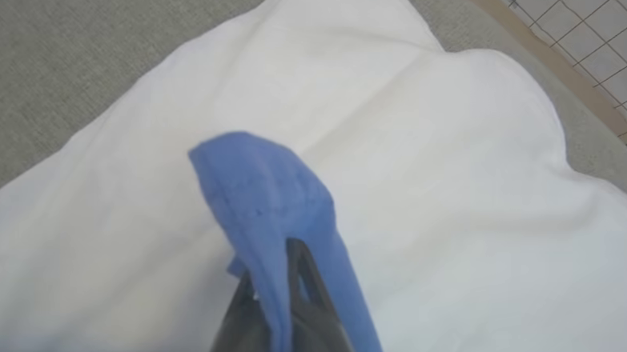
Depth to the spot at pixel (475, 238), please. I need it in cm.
Somewhere near 18.4 cm.
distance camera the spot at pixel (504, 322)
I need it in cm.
Roughly 17.7 cm.
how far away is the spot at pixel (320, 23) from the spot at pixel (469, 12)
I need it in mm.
I'd say 118 mm.
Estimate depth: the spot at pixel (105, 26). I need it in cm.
The spot at pixel (105, 26) sits about 17.6 cm away.
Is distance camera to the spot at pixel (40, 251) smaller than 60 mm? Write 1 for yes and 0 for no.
0
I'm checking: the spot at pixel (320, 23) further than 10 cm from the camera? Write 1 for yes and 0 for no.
1
